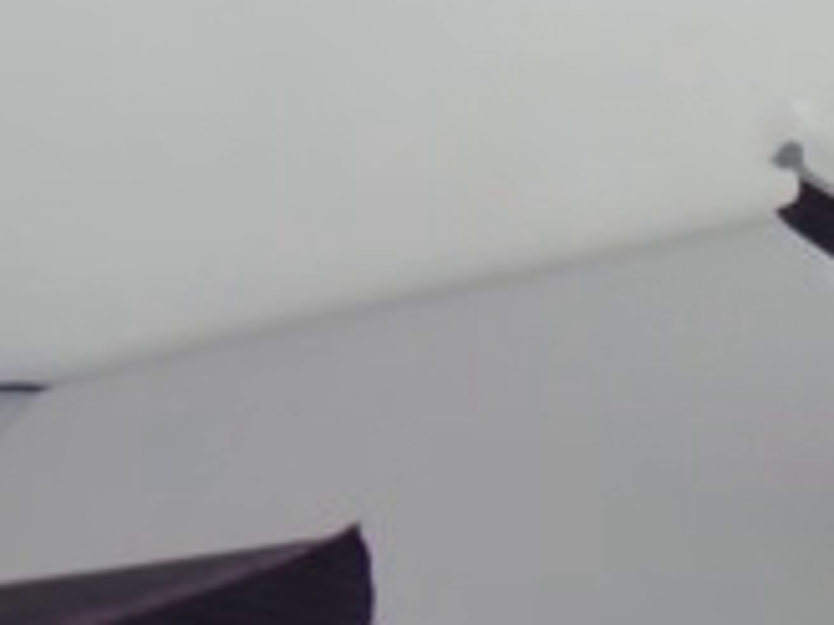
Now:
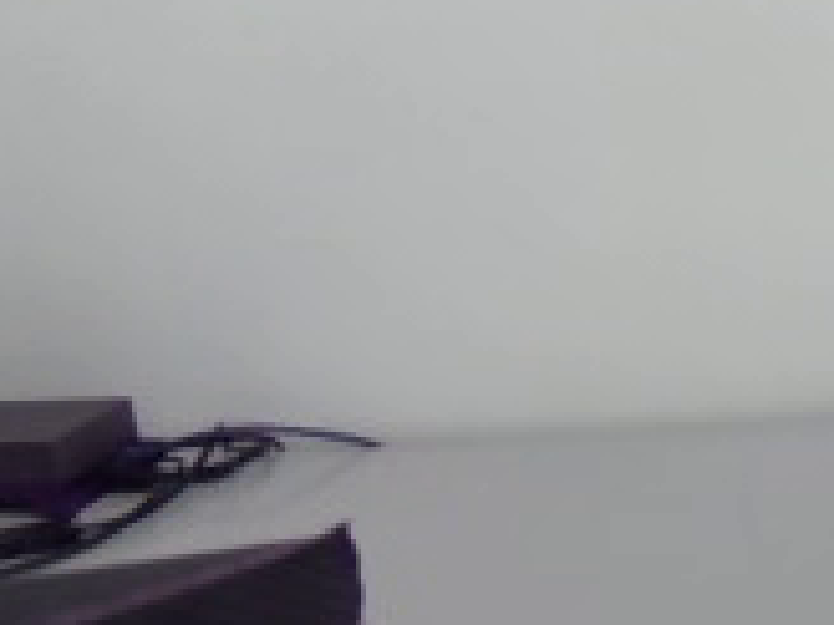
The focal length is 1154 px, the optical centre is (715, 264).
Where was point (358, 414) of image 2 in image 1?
[17, 359]
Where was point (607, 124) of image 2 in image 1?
[207, 19]
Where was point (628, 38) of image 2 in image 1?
out of view
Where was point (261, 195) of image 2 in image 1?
out of view
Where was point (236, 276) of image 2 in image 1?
out of view
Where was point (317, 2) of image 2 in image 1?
out of view
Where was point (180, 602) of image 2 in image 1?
on the gripper
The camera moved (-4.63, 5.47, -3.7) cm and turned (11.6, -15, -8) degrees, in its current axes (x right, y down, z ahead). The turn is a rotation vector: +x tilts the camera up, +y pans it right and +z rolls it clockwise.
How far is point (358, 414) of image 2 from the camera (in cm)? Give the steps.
In image 1: (17, 359)
Lens distortion: too large to triangulate
Estimated depth ≈ 83.0 cm
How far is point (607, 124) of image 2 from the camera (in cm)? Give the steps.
In image 1: (207, 19)
Lens distortion: too large to triangulate
Estimated depth ≈ 77.8 cm
